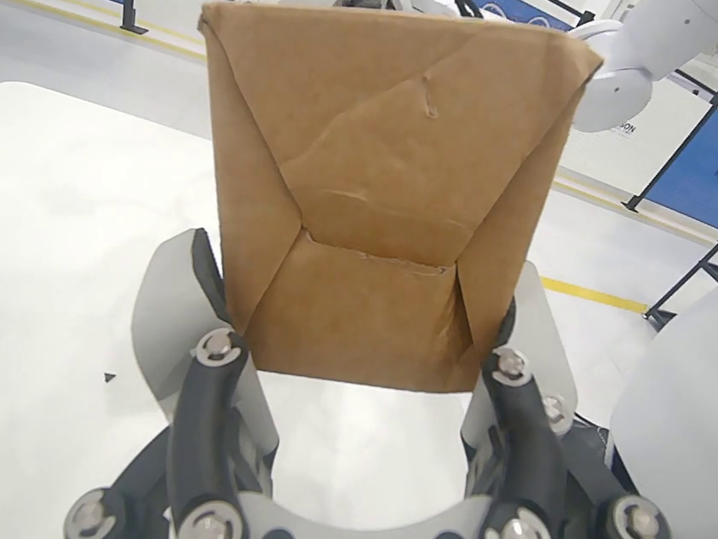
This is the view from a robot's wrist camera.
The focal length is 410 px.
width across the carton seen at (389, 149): 7.4 centimeters
